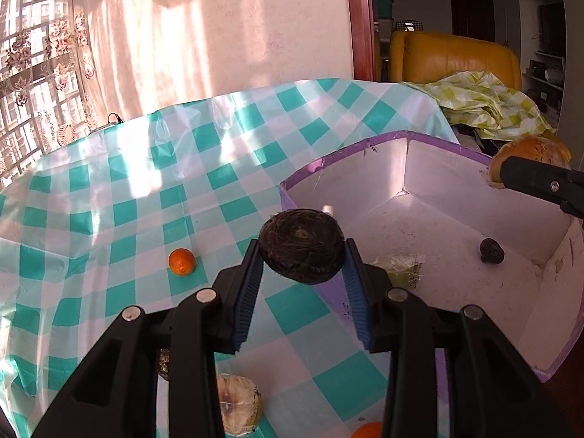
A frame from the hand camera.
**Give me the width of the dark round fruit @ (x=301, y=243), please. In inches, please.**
About 1.5 inches

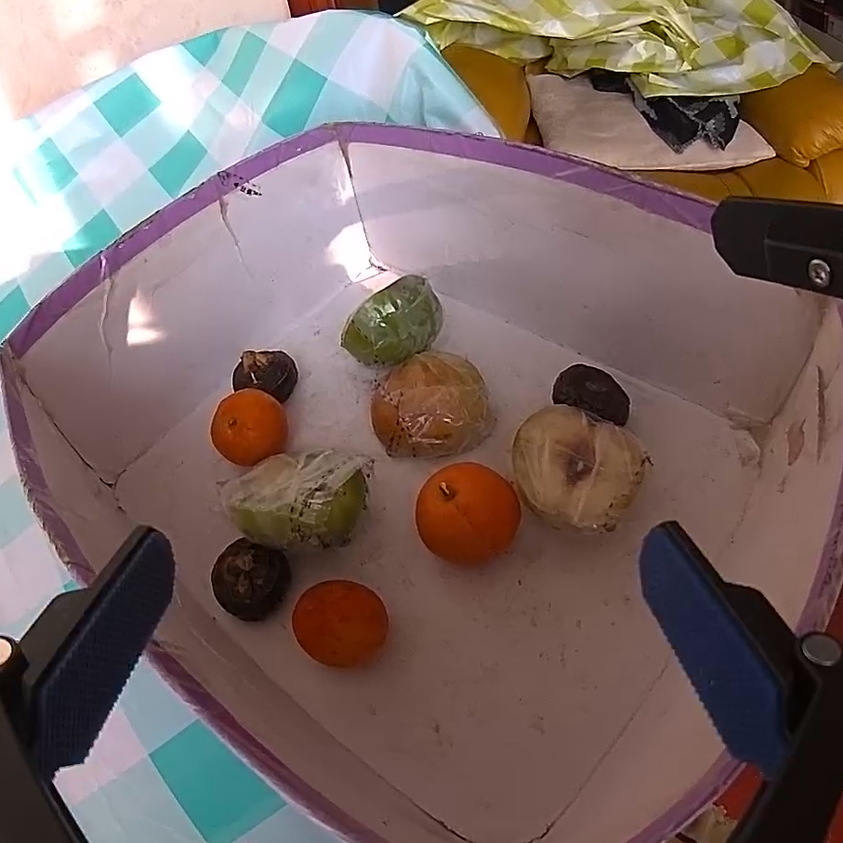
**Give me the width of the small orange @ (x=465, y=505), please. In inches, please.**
About 1.7 inches

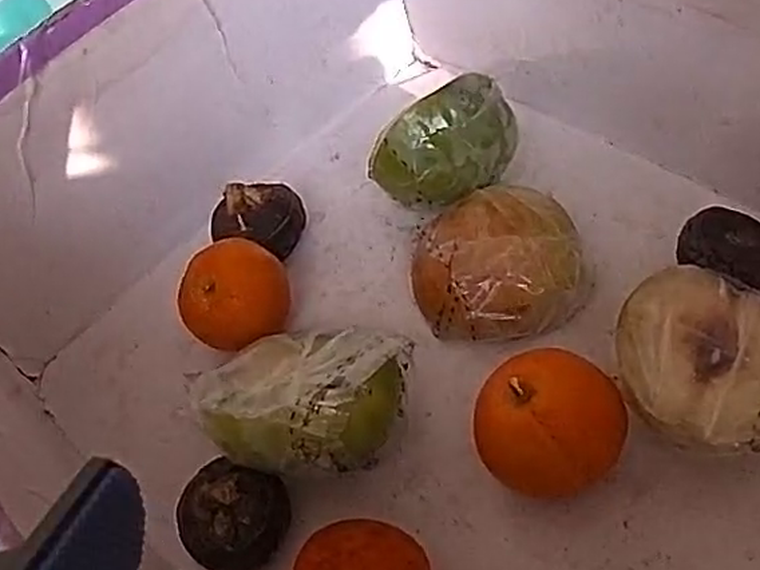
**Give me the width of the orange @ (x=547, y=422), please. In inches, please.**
About 1.7 inches

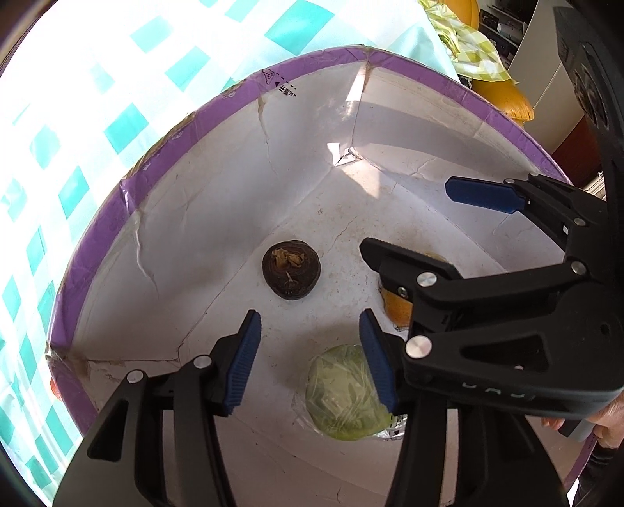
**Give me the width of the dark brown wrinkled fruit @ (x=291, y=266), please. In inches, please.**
About 1.5 inches

